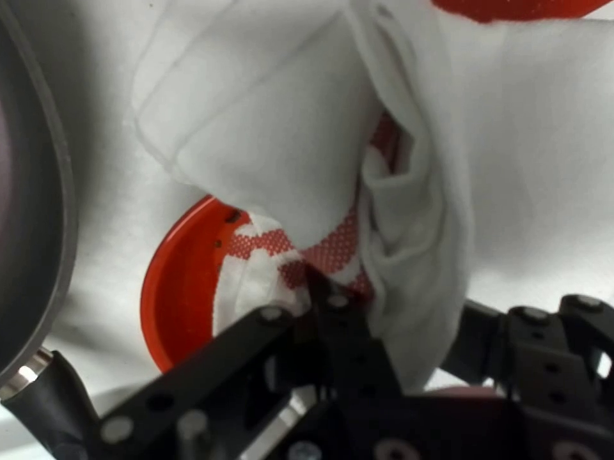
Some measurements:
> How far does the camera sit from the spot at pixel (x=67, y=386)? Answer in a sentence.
In camera coordinates, the spot at pixel (x=67, y=386) has a depth of 244 mm.
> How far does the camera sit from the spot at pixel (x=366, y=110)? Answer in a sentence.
In camera coordinates, the spot at pixel (x=366, y=110) has a depth of 129 mm.
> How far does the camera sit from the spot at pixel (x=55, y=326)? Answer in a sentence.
In camera coordinates, the spot at pixel (x=55, y=326) has a depth of 276 mm.
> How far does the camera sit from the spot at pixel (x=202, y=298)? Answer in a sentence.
In camera coordinates, the spot at pixel (x=202, y=298) has a depth of 275 mm.
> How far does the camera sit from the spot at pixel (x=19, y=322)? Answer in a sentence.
In camera coordinates, the spot at pixel (x=19, y=322) has a depth of 221 mm.
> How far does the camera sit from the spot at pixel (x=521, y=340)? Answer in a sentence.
In camera coordinates, the spot at pixel (x=521, y=340) has a depth of 109 mm.
